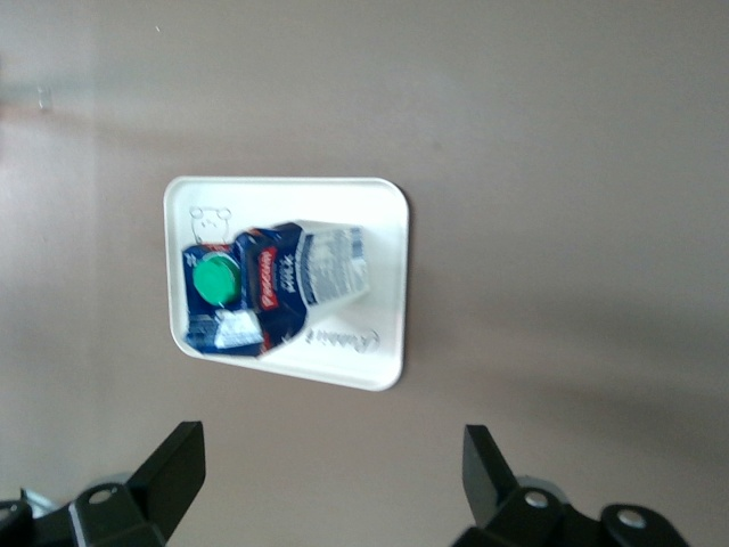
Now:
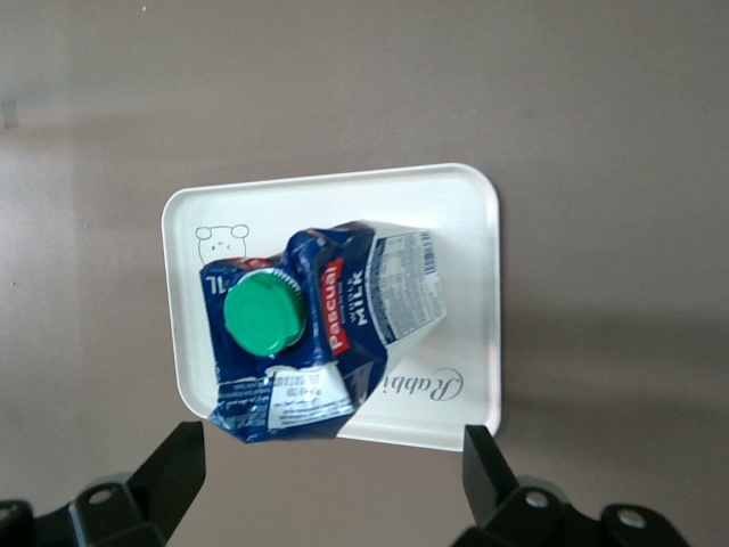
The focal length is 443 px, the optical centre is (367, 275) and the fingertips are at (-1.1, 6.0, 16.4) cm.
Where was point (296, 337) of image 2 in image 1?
[235, 296]
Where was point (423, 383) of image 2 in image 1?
[351, 339]
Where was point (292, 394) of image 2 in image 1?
[230, 329]
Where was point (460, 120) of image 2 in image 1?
[388, 145]
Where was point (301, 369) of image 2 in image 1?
[236, 315]
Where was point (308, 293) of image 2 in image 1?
[242, 271]
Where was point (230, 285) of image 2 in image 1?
[199, 262]
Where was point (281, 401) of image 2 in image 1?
[225, 332]
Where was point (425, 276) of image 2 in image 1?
[352, 260]
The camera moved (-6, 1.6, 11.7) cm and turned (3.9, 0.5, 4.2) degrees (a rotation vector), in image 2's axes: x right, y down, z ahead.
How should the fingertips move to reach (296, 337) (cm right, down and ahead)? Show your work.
In image 1: (235, 296)
Lens distortion: small
Corrected for the turn = (235, 296) rotated by (-3.9, -0.5, -4.2) degrees = (233, 336)
Shift in x = 233 - 296 = -63 px
Pixels from centre = 233 - 367 = -134 px
Depth = (focal length · move right - pixels from centre · move ahead) / shift = (443 · (-6) - (-134) · 11.7) / (-63) = (-2658 - (-1567.8)) / (-63) = -1090.2 / (-63) = 17.3 cm
Right of the camera = (x - centre x) · depth / focal length = (296 - 367) · 17.3 / 443 = -2.8 cm
Down from the camera = (y - centre y) · depth / focal length = (337 - 275) · 17.3 / 443 = 2.4 cm
Offset = (right, down, depth) - fingertips = (-2.8, 2.4, 17.3) - (-1.1, 6.0, 16.4) = (-1.7, -3.6, 0.9) cm
Is that point where the fingertips would close? no
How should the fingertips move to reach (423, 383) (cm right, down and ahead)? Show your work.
In image 1: (351, 339)
Lens distortion: small
Corrected for the turn = (351, 339) rotated by (-3.9, -0.5, -4.2) degrees = (353, 371)
Shift in x = 353 - 423 = -70 px
Pixels from centre = 353 - 367 = -14 px
Depth = (focal length · move right - pixels from centre · move ahead) / shift = (443 · (-6) - (-14) · 11.7) / (-70) = (-2658 - (-163.8)) / (-70) = -2494.2 / (-70) = 35.6 cm
Right of the camera = (x - centre x) · depth / focal length = (423 - 367) · 35.6 / 443 = 4.5 cm
Down from the camera = (y - centre y) · depth / focal length = (383 - 275) · 35.6 / 443 = 8.7 cm
Offset = (right, down, depth) - fingertips = (4.5, 8.7, 35.6) - (-1.1, 6.0, 16.4) = (5.6, 2.7, 19.2) cm
Is that point where the fingertips would close? no
